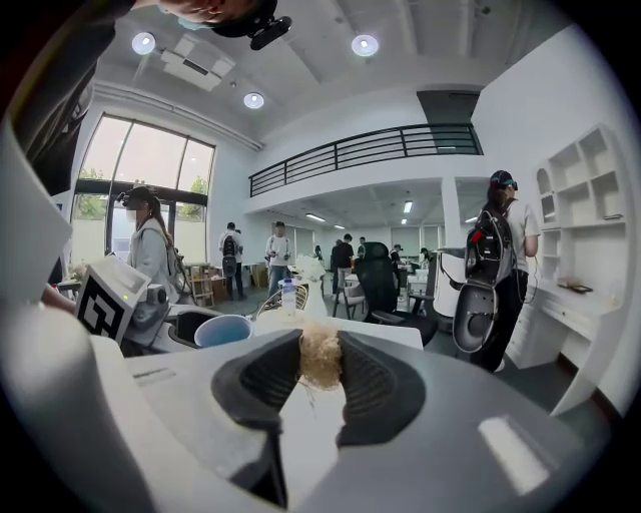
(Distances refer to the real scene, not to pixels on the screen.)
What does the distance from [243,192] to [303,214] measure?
2393 mm

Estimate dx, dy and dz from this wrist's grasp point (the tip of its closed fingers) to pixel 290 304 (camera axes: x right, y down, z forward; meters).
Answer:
(-0.143, 0.174, 0.586)

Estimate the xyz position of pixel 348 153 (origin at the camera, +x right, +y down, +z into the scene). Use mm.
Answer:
(578, -2327, 3016)

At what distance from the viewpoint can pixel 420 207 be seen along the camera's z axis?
14.318 feet

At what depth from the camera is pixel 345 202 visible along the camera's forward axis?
4.547 m

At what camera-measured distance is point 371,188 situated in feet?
10.345

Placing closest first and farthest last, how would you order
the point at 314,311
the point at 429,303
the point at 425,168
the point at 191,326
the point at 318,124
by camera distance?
the point at 191,326
the point at 314,311
the point at 429,303
the point at 425,168
the point at 318,124

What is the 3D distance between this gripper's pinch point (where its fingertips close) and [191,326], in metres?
0.189

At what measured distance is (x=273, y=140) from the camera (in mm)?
4072

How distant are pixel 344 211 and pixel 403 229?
2.389 meters

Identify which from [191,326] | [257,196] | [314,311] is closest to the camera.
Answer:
[191,326]

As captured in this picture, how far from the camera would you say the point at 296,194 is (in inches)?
138.49

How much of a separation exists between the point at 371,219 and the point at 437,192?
101.11 inches

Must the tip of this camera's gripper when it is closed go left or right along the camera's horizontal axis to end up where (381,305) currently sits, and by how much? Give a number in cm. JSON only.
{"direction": "right", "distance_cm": 53.4}

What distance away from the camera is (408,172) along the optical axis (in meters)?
2.384

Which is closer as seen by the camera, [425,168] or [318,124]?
[425,168]

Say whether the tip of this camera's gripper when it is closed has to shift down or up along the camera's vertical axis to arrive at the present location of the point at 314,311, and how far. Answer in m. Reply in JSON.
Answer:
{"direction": "down", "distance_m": 0.173}

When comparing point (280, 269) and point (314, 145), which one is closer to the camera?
point (280, 269)

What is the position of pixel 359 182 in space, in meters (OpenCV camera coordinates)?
(0.738, -1.488, 2.832)

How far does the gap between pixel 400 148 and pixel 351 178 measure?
1.250 m

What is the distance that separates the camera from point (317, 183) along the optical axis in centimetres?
324.5

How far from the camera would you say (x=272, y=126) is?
3.952 metres

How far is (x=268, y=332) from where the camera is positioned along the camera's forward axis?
563mm

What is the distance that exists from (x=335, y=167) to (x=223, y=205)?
10.778 feet

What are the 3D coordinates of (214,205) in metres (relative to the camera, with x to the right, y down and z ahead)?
(-3.016, -1.418, 3.597)

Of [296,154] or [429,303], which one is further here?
[296,154]

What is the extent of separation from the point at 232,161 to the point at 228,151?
35.7cm
